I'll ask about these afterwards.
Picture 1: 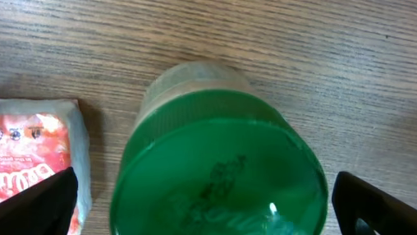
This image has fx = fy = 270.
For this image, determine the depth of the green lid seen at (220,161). 7.3cm or so.
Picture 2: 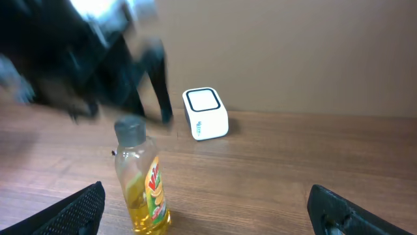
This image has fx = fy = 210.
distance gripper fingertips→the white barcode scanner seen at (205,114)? It measures 38.8cm.
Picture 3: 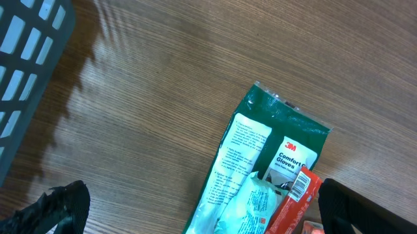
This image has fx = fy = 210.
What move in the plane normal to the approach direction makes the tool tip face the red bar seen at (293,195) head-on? The move is 9.7cm to the right and 11.3cm down.
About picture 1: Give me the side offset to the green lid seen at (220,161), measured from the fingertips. Best guess: 0.5cm to the right.
